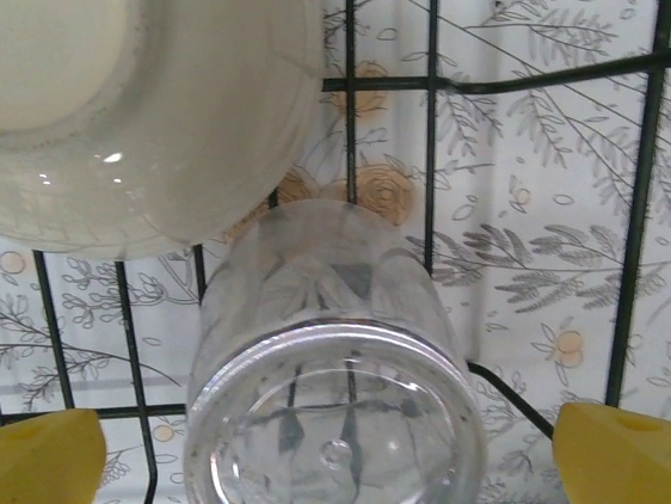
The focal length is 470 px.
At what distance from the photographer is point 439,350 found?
9.5 centimetres

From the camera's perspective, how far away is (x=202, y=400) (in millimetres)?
93

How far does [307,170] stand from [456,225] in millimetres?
61

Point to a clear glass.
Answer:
[338, 424]

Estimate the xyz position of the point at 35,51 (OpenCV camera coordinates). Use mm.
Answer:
(-48, -32, 73)

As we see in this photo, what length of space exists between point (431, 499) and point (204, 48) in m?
0.10

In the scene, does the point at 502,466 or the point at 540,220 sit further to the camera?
the point at 502,466

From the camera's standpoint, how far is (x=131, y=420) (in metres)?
0.19

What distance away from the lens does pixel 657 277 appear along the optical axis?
7.65 inches

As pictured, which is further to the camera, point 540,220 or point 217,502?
point 540,220

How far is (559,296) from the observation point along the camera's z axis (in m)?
0.19

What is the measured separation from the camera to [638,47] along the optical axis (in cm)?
17.1

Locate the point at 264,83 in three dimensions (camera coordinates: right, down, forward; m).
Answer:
(-0.015, -0.035, 0.096)

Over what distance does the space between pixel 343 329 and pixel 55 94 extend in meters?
0.07

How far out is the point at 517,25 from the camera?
0.17 m

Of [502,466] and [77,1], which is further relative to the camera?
[502,466]

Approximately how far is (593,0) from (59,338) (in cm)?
23.4

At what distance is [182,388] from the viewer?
18.8 cm
